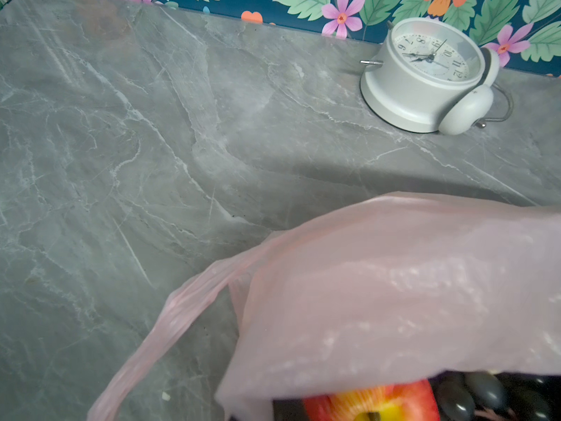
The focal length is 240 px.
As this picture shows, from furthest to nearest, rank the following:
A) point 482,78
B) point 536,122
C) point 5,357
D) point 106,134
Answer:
point 536,122 → point 482,78 → point 106,134 → point 5,357

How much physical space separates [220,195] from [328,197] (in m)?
0.101

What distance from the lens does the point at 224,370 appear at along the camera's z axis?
0.517ft

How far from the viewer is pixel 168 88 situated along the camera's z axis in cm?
25.7

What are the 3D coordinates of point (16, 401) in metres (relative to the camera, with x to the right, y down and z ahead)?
(-0.162, 0.109, 0.136)

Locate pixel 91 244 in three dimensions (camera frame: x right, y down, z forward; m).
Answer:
(-0.149, 0.025, 0.179)

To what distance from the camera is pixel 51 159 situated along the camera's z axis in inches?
8.03

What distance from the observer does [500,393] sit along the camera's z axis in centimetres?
14.1

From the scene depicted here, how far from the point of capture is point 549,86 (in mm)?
348

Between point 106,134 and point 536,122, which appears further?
point 536,122

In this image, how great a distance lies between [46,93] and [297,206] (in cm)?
28.0

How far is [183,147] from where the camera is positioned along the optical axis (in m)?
0.227

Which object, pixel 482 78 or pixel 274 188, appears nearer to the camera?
pixel 274 188

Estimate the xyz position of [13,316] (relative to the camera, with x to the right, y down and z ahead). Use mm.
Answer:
(-183, 68, 153)

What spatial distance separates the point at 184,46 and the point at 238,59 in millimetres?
68

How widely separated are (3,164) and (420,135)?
1.345 feet

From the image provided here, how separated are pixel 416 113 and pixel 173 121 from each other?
0.839 feet

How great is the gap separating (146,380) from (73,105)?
252 mm

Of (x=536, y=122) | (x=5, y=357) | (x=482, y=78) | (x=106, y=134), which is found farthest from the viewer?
(x=536, y=122)

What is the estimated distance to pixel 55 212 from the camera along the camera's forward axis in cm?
18.5

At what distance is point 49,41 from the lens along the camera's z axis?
264 millimetres

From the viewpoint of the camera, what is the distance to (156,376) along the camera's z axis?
0.495 ft

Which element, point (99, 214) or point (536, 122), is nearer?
point (99, 214)
